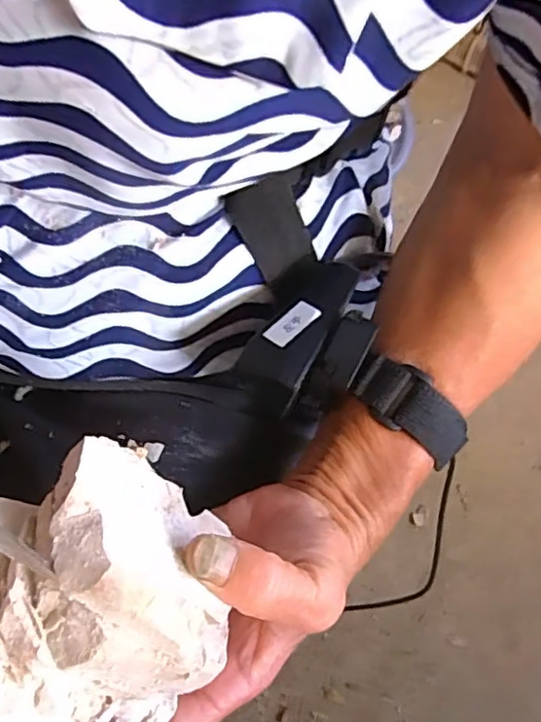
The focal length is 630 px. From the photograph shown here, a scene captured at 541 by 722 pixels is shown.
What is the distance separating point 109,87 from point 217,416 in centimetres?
15.9

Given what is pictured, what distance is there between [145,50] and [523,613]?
2.282 feet

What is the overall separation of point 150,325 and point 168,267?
0.101ft

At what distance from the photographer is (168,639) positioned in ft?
0.580

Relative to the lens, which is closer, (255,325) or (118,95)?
(118,95)

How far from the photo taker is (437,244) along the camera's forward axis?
29.5 cm

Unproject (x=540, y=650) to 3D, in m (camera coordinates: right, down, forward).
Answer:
(0.289, 0.313, 0.661)

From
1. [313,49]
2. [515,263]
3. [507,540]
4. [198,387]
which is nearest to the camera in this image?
[313,49]

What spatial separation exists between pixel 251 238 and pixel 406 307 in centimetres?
7.5

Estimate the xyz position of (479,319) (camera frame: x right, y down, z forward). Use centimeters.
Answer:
(8.4, -1.4, 27.3)

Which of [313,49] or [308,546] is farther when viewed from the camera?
[308,546]

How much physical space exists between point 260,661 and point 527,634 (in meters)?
0.567

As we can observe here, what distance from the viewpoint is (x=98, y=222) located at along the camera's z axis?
10.97 inches

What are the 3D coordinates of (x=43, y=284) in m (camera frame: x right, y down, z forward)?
(-0.100, -0.032, 0.276)

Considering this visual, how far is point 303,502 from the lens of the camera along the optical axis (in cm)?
26.1

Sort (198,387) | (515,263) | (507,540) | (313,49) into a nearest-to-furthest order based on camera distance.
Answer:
(313,49) < (515,263) < (198,387) < (507,540)

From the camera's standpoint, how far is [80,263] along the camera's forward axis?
0.919ft

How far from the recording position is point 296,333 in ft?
0.903

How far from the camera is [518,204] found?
0.916ft

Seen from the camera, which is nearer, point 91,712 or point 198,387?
point 91,712

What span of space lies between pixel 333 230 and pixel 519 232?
85 millimetres

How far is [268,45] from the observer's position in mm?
179

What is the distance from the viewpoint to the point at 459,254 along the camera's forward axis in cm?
28.6
